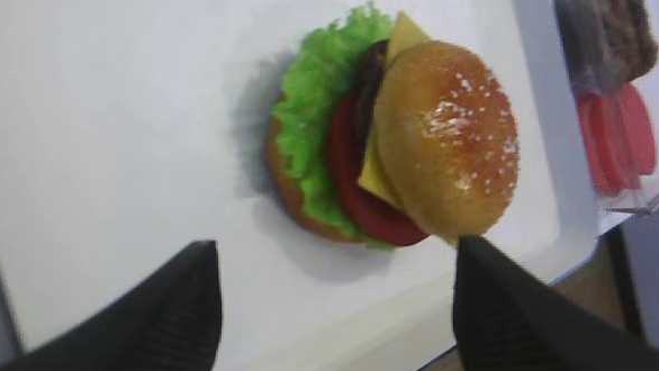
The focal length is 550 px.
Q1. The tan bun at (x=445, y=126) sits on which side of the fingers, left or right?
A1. right

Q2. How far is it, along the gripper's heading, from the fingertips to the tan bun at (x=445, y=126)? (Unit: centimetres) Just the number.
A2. 11

